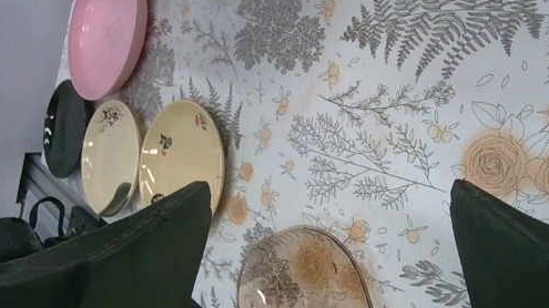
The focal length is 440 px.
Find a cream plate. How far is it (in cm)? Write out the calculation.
Position in the image: (110, 145)
Edges: (105, 215), (115, 101)
Apparent size = sqrt((115 - 105)**2 + (215 - 101)**2) = 114 px
True size ~ 15.0 cm
Depth = focal length * true size / apparent size = 440 * 15.0 / 114 = 57.9 cm
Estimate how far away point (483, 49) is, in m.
0.293
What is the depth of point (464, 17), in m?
0.302
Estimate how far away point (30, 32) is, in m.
0.711
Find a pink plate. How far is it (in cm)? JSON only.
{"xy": [108, 19], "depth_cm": 62.6}
